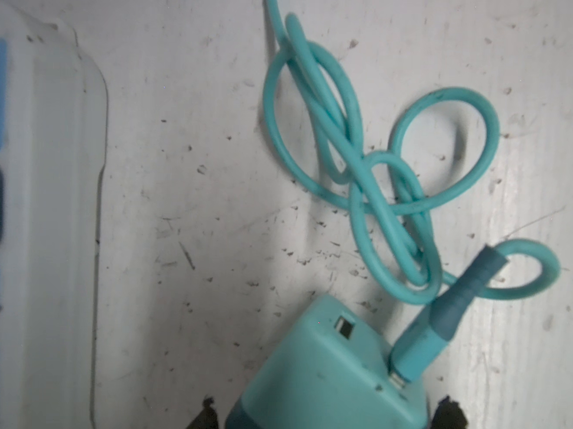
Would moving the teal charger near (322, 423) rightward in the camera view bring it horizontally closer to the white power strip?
no
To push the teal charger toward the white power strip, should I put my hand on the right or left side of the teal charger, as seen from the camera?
right
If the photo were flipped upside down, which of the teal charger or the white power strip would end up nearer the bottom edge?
the white power strip
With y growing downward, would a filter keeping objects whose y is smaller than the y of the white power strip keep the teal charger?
no
